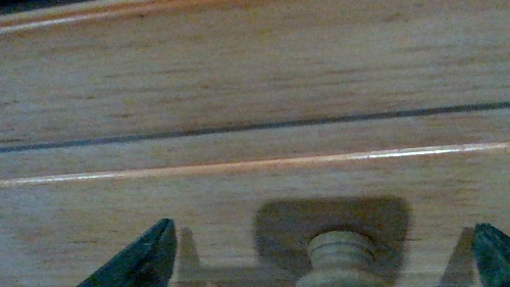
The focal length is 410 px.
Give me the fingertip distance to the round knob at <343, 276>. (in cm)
1.1 cm.

